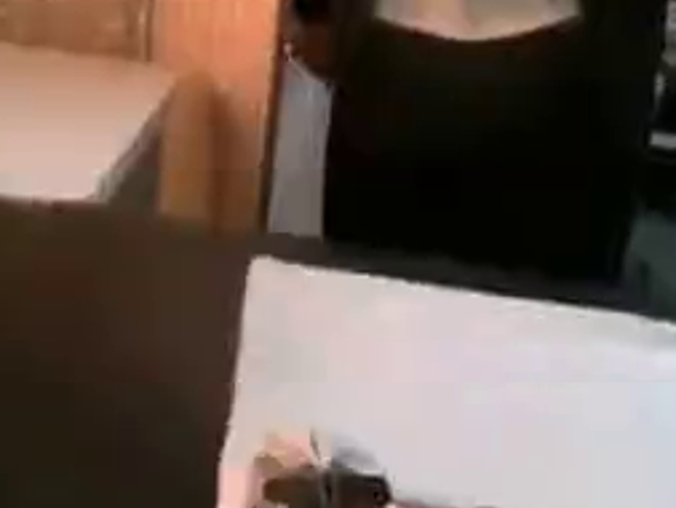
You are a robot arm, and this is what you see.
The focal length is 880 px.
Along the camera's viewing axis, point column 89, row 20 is 136.7 cm out.
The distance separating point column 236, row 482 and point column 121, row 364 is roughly 11.4 cm.
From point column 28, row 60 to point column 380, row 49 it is 45.6 cm.
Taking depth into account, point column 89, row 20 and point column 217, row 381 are 105.8 cm apart.
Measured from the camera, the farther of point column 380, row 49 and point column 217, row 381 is point column 380, row 49.
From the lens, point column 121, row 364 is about 45.6 cm away.
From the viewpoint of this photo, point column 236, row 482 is 37.6 cm away.
